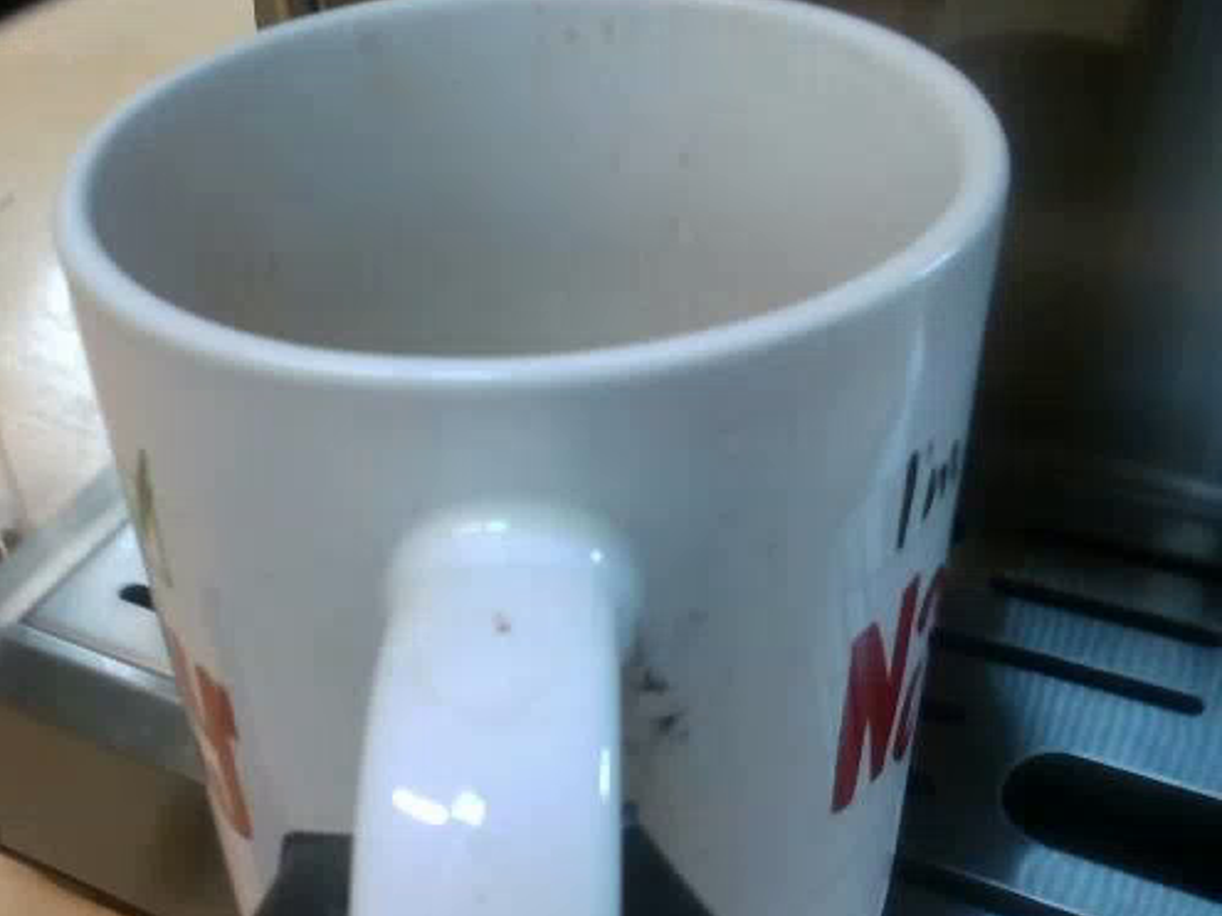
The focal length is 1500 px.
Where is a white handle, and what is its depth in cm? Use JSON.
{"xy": [485, 890], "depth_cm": 8.8}
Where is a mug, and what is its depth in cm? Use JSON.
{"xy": [534, 322], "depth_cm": 18.4}
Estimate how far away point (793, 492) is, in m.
0.121
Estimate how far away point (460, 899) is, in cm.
8.8
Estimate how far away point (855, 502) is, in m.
0.125
